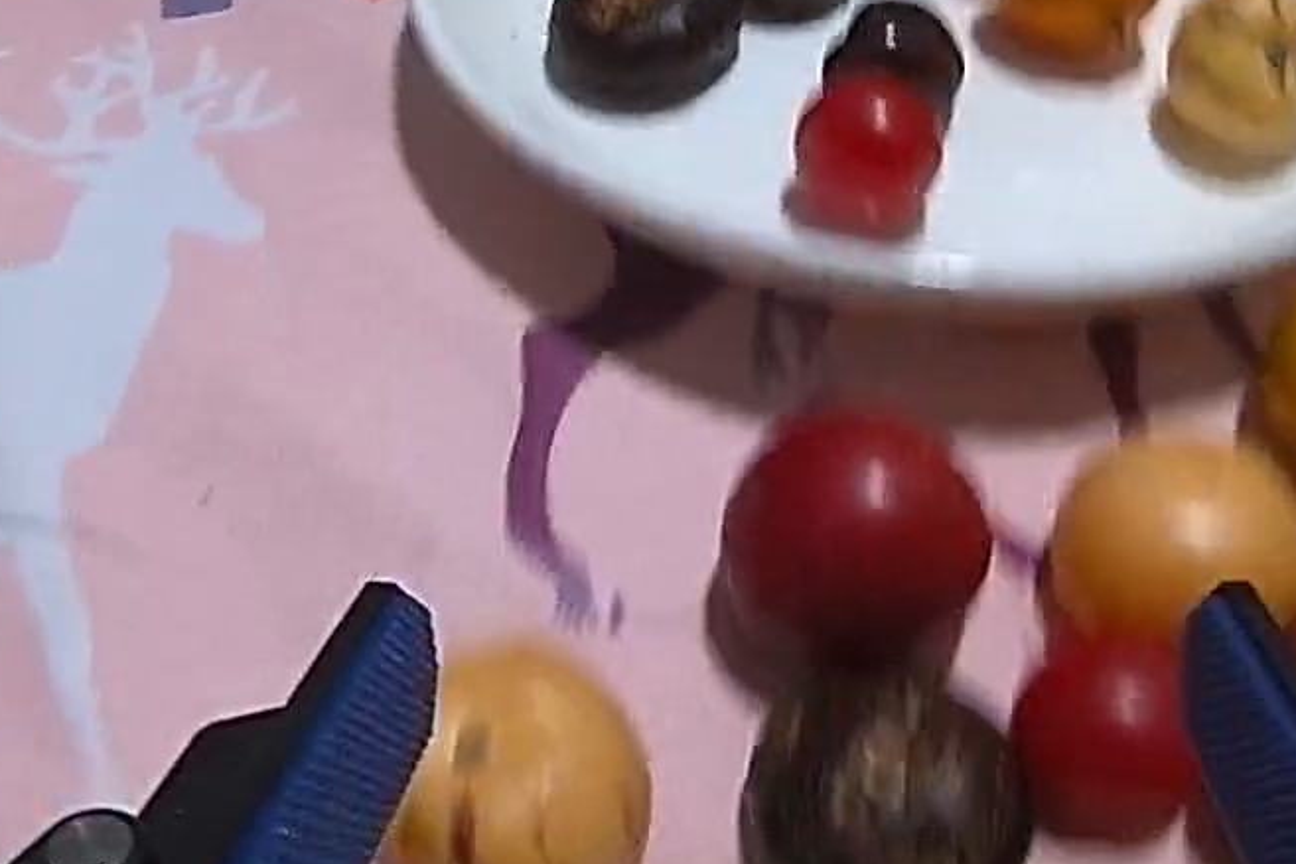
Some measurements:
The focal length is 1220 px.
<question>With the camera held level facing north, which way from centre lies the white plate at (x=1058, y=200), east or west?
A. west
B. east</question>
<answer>B.</answer>
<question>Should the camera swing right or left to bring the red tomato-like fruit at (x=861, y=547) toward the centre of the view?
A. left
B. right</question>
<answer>B.</answer>
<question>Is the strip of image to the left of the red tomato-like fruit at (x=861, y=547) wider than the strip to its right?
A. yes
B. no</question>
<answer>A.</answer>
